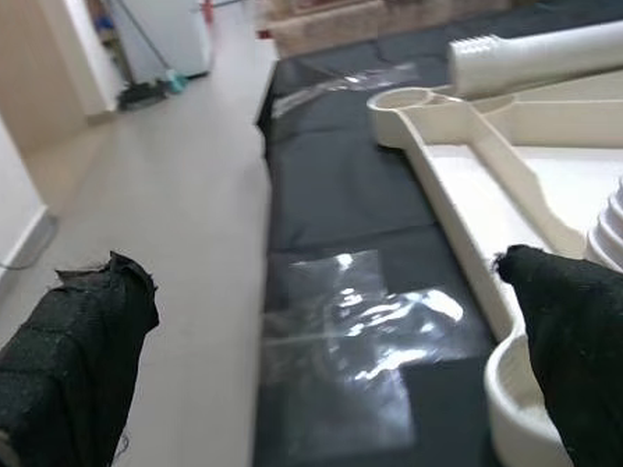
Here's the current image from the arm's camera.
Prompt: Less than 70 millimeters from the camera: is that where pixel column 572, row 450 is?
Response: No.

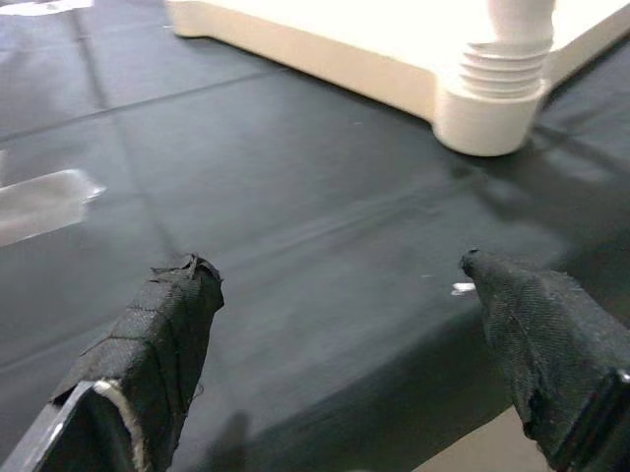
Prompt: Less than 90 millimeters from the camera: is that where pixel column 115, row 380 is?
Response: Yes.

